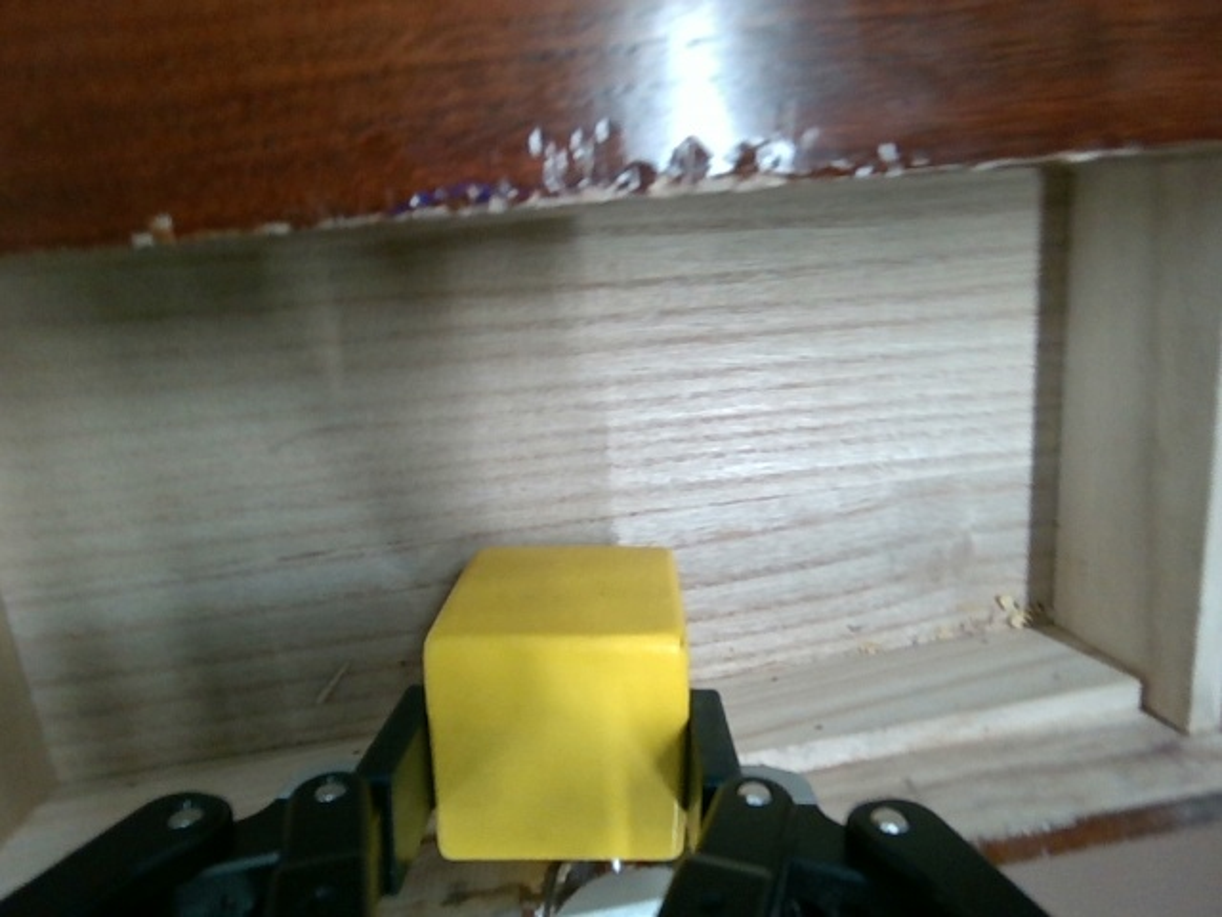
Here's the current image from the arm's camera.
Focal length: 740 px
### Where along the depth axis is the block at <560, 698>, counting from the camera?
~13.9 centimeters

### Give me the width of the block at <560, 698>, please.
~4.9 centimeters

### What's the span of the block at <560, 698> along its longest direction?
~7.1 centimeters

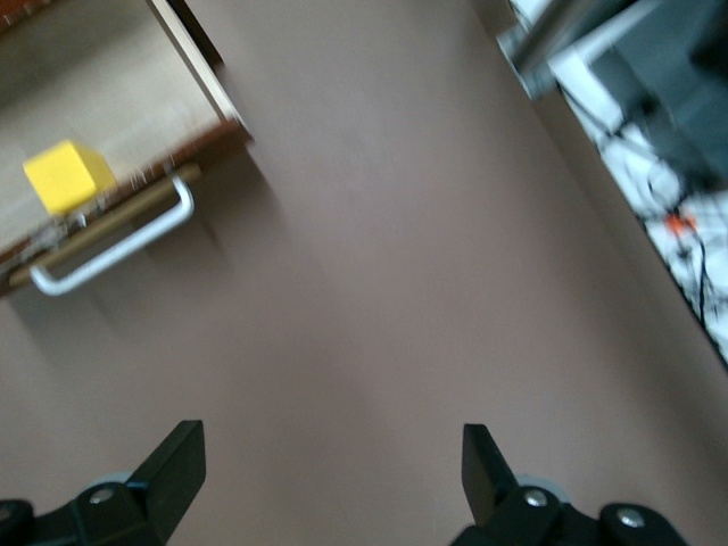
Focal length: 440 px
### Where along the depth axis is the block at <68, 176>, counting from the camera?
~37.0 centimeters

